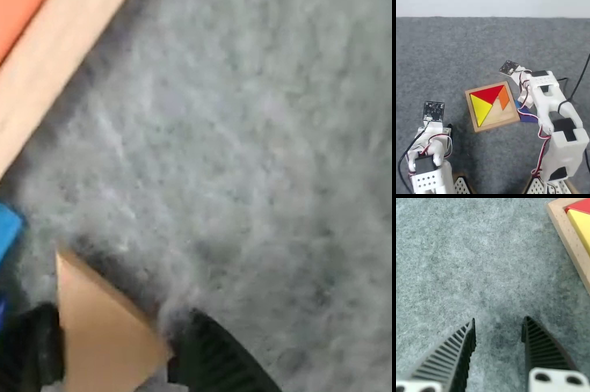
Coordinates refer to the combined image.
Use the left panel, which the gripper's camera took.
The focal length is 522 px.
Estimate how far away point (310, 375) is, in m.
0.129
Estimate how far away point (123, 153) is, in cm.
10.6
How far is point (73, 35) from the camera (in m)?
0.090
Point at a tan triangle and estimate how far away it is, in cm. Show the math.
Location: (96, 352)
Endpoints: (64, 348), (166, 341)
Apparent size = √((166 - 64)² + (348 - 341)²) = 102 px
Real size ≈ 2.3 cm
Depth = focal length · real size / apparent size = 522 · 2.3 / 102 = 11.8 cm
